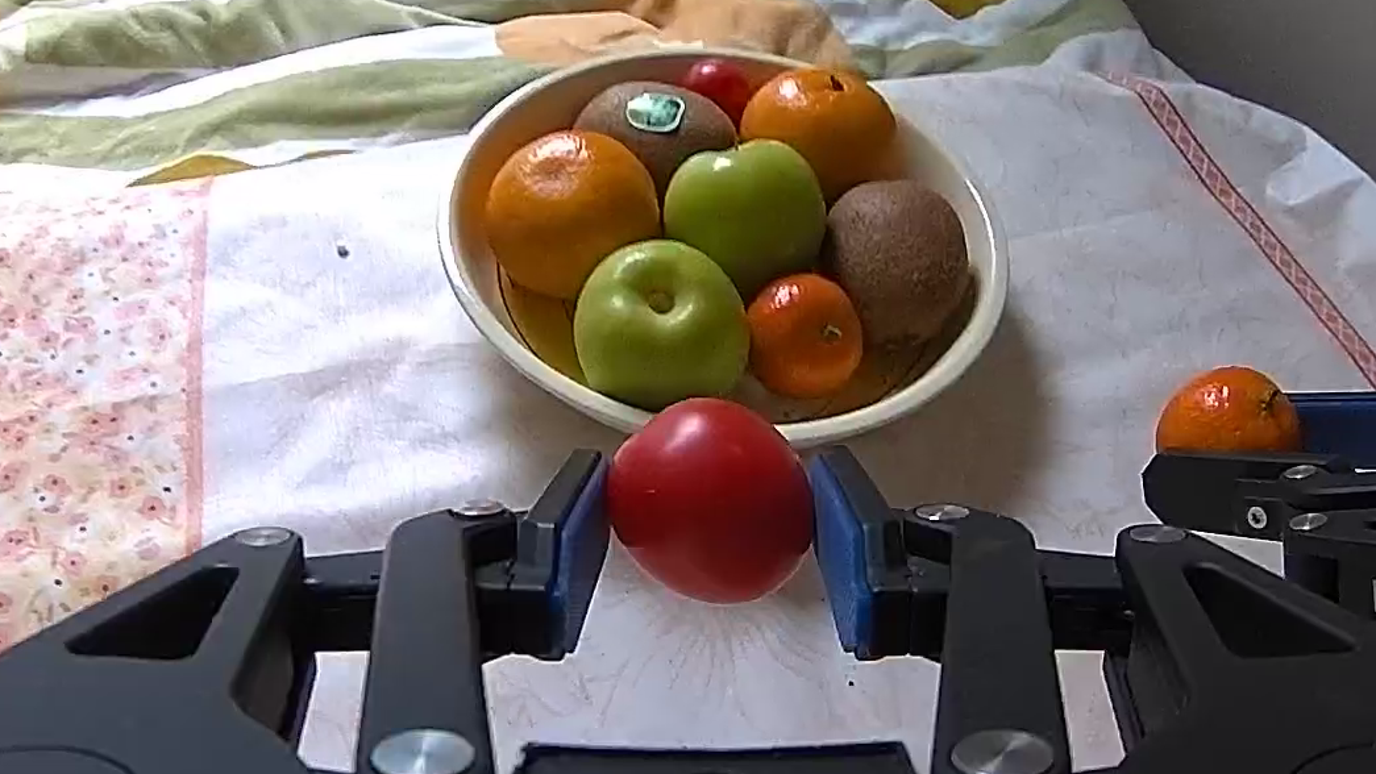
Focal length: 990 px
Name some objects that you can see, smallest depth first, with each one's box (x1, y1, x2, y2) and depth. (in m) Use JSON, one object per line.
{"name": "large orange fruit", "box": [1156, 366, 1301, 453], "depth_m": 0.199}
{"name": "green apple", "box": [573, 240, 748, 409], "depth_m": 0.280}
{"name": "large orange fruit", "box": [485, 129, 660, 300], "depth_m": 0.315}
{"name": "brown kiwi", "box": [824, 180, 970, 345], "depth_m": 0.323}
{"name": "green apple", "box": [662, 140, 827, 300], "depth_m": 0.323}
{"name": "brown kiwi", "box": [573, 82, 737, 197], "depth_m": 0.357}
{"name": "large orange fruit", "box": [740, 68, 895, 203], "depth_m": 0.358}
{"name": "white bowl", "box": [438, 47, 1009, 448], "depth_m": 0.387}

